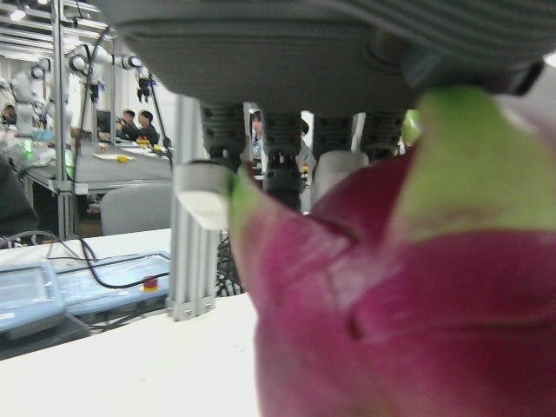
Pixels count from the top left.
Estimate depth: the spot at pixel (400, 106).
Answer:
9.9 cm
What's the camera's distance to the spot at pixel (539, 23)?
Answer:
6.5 cm
I'm wondering how far the spot at pixel (292, 311) is from the spot at pixel (129, 212).
Answer:
129.9 cm
What's the camera depth reading for the spot at pixel (461, 244)?
Answer:
7.4 cm
